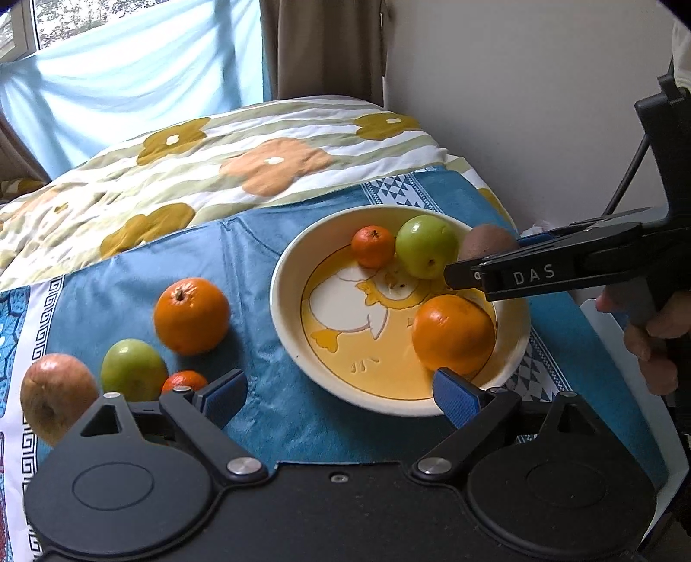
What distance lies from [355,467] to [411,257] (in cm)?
20.9

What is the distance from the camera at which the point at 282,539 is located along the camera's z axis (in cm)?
4.0

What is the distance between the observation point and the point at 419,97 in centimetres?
110.4

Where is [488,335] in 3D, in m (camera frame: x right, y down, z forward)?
(0.094, 0.034, 0.195)

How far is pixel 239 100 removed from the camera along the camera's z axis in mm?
1324

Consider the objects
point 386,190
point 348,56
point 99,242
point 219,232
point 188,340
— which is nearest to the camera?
point 188,340

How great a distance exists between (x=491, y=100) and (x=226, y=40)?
3.743 ft

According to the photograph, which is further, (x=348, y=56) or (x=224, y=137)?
(x=348, y=56)

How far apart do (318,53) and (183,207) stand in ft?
3.224

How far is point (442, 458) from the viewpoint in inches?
2.45

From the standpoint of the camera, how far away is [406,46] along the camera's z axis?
103.3 centimetres

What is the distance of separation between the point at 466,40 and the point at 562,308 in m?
0.958

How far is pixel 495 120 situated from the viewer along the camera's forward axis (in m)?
0.820

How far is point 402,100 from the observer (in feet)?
3.985

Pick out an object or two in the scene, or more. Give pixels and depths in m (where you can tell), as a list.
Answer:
- red-brown apple (58, 398)
- green apple (426, 247): 0.249 m
- kiwi (484, 245): 0.208 m
- large orange (453, 334): 0.192 m
- blue cloth (268, 260)
- bowl (285, 329): 0.209 m

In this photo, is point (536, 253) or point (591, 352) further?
point (591, 352)

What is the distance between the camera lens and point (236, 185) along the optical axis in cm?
72.9

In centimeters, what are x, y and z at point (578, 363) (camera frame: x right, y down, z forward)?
(20.3, 6.8, 22.0)
